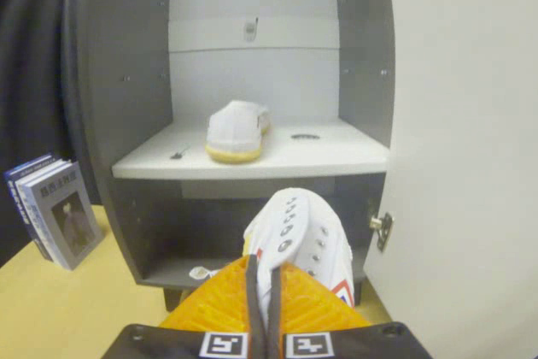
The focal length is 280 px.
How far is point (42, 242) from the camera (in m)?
0.429
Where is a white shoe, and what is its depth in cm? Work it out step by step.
Pixel: (238, 126)
Edge pixels: (208, 128), (263, 135)
Size in pixels = √((263 - 208)² + (135 - 128)²) = 55 px
True size ≈ 5.9 cm
Depth = focal length · true size / size in pixels = 280 · 5.9 / 55 = 30.0 cm
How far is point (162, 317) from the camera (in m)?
0.375
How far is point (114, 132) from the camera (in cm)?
30.4
